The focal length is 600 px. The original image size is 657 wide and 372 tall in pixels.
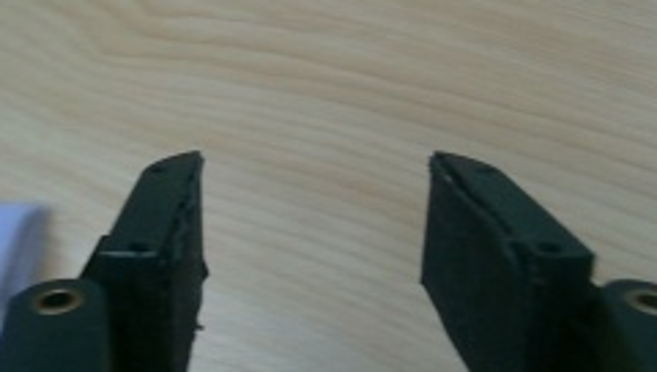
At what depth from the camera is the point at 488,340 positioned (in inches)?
3.25

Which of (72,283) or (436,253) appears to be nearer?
(72,283)

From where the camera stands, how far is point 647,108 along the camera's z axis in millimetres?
190

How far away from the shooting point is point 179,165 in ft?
0.31

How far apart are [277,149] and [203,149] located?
0.02 metres

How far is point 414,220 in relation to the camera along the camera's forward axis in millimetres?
167

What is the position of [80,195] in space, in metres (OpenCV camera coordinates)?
(-0.074, 0.003, 0.171)

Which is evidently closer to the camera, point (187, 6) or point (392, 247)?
point (392, 247)

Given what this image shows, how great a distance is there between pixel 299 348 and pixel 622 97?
0.13 m

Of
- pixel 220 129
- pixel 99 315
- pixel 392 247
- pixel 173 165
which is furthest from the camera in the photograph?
pixel 220 129

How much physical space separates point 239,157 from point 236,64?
0.134 ft

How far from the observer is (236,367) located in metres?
0.14

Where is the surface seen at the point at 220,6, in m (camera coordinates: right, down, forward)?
(-0.041, -0.068, 0.220)

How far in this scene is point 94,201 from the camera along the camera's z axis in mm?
170

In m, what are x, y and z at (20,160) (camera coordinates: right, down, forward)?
(-0.098, -0.008, 0.179)

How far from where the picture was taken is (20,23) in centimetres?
21.7

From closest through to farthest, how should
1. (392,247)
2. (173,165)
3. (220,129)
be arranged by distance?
1. (173,165)
2. (392,247)
3. (220,129)

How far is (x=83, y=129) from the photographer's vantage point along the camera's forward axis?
7.31 inches

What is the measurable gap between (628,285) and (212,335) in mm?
101

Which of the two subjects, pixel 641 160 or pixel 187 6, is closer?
pixel 641 160

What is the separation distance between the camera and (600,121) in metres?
0.19

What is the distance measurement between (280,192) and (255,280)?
0.03 metres

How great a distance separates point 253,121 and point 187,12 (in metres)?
0.06
